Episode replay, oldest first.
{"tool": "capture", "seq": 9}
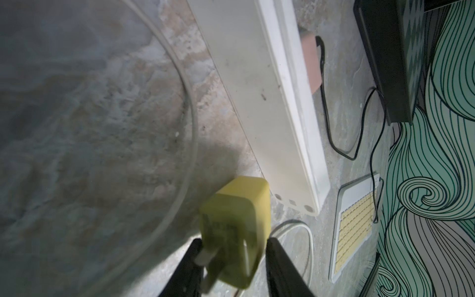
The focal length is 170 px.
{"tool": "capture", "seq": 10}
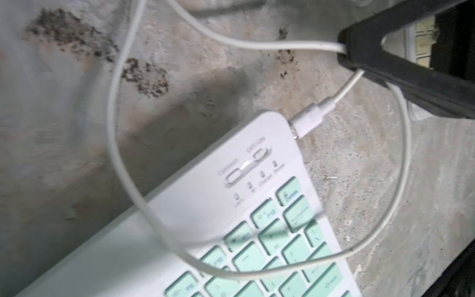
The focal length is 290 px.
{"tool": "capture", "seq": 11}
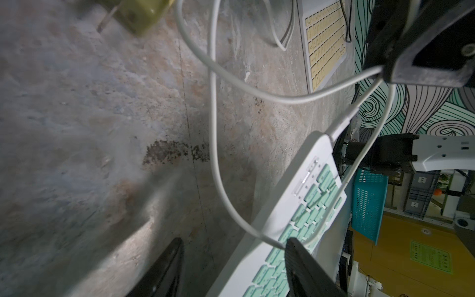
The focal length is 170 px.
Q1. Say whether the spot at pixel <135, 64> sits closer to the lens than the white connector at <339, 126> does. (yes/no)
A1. yes

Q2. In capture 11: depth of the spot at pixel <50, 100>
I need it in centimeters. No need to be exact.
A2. 7cm

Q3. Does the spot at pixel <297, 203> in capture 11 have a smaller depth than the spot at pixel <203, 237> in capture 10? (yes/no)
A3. yes

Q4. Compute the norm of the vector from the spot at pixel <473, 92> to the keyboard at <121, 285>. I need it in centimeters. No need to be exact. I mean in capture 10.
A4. 18cm

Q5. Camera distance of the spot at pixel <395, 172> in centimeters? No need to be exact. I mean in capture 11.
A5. 39cm

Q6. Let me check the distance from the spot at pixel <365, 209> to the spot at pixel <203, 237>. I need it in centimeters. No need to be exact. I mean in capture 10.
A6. 15cm

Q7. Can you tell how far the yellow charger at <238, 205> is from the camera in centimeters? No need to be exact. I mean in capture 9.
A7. 9cm

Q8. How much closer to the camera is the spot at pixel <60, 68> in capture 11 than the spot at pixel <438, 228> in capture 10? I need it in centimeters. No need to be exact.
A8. 23cm

